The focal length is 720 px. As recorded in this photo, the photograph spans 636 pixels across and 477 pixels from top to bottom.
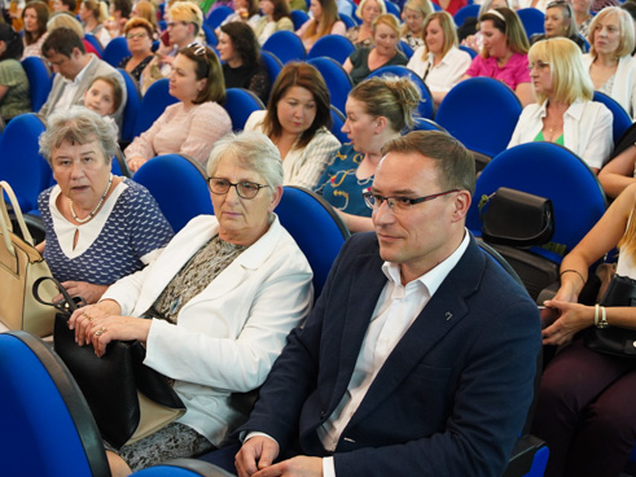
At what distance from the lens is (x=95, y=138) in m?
2.47

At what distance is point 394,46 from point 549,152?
121 inches

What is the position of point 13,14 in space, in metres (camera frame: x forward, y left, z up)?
(10.94, 4.77, 3.50)

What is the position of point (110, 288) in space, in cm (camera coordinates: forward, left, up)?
(221, 65, -16)

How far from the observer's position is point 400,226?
157cm

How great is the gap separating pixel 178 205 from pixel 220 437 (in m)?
1.05

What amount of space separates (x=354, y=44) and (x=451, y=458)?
5.24 meters

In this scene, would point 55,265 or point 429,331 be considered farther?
point 55,265

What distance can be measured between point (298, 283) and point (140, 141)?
7.87 feet

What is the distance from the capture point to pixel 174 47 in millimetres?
5835

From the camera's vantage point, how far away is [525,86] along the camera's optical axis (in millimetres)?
4579

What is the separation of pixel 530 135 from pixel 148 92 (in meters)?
2.28

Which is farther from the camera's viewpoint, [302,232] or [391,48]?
[391,48]

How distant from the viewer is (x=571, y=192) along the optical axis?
2511 millimetres

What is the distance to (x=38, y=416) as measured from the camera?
113cm

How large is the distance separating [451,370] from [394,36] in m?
4.24

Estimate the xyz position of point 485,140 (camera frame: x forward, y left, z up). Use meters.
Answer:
(3.99, -0.91, 0.54)

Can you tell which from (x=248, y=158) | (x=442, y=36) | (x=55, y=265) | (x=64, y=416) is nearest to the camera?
(x=64, y=416)

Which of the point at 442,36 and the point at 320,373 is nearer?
the point at 320,373

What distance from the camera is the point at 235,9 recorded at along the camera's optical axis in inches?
354

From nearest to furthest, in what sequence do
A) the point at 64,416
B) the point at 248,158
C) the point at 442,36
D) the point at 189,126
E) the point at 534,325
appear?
the point at 64,416 → the point at 534,325 → the point at 248,158 → the point at 189,126 → the point at 442,36

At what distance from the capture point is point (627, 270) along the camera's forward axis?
223 cm

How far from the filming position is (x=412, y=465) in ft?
4.66
